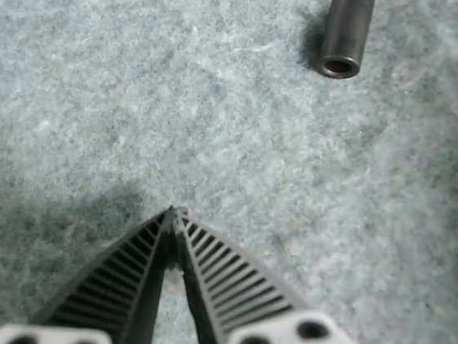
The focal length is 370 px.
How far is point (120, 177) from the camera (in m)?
0.153
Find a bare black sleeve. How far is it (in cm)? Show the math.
Pixel: (344, 34)
Endpoints: (325, 28), (366, 38)
Size in the image = √((366 − 325)² + (38 − 28)²) = 42 px
True size ≈ 1.7 cm
Depth = focal length × true size ÷ size in the image = 370 × 1.7 ÷ 42 = 15.0 cm
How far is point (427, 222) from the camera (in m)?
0.147
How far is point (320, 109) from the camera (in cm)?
15.8
